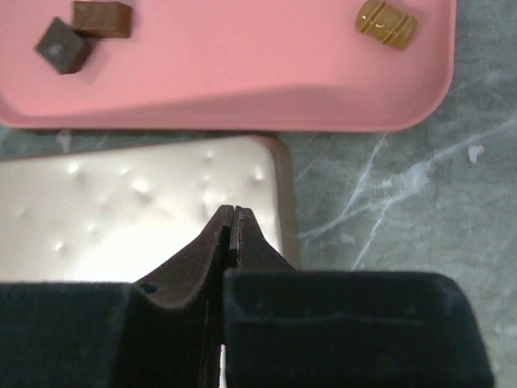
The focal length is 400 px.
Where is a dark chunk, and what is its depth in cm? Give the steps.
Pixel: (62, 48)
Edge pixels: (50, 63), (75, 33)
Span in the image = √((75 - 50)² + (63 - 33)²) = 39 px
Real span ≈ 2.6 cm
Depth = focal length · real span / span in the image = 400 · 2.6 / 39 = 26.7 cm
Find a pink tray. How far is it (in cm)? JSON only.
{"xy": [246, 57], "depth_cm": 24.3}
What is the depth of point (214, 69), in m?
0.248
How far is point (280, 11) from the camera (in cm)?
23.7
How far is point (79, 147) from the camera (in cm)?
27.6
